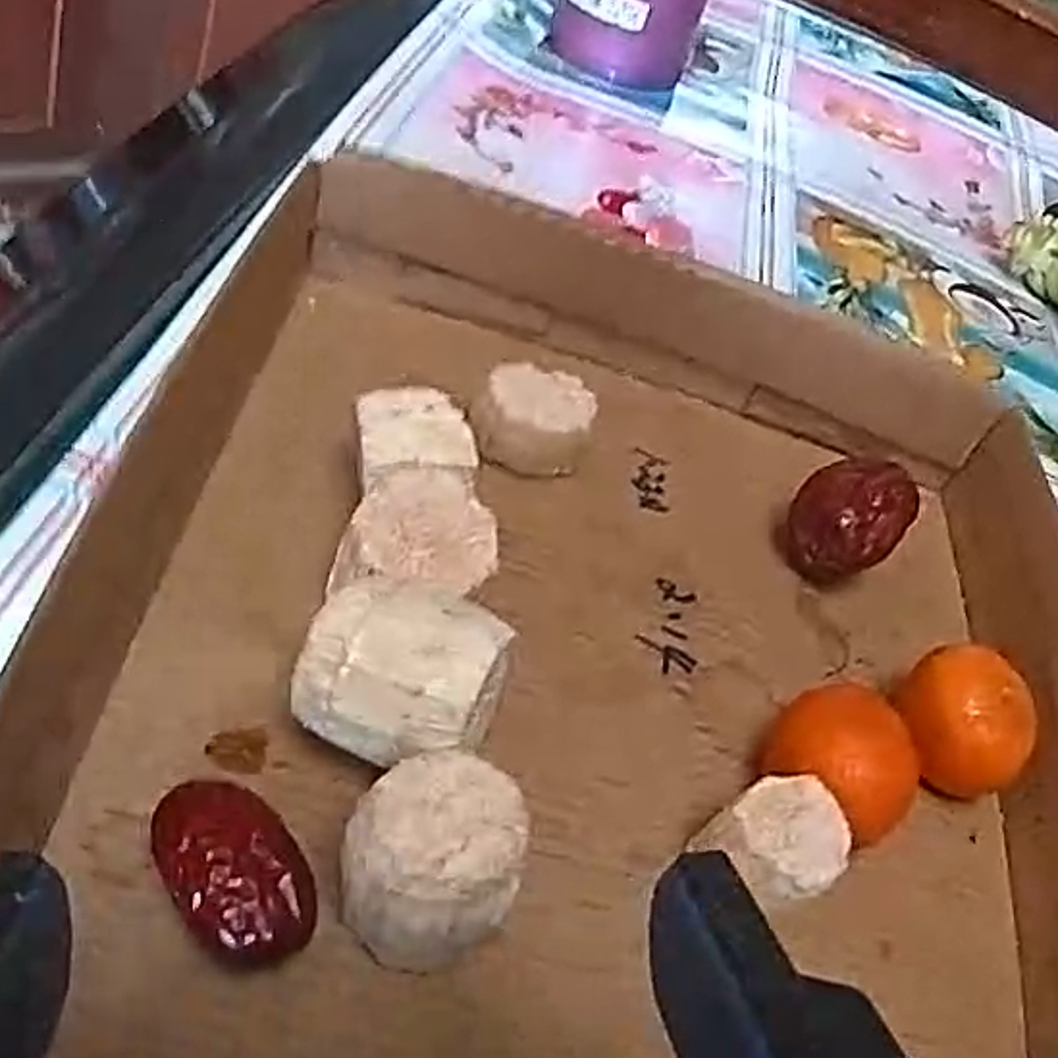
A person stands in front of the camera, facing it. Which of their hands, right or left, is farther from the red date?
Left.
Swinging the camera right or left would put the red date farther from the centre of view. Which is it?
Right.
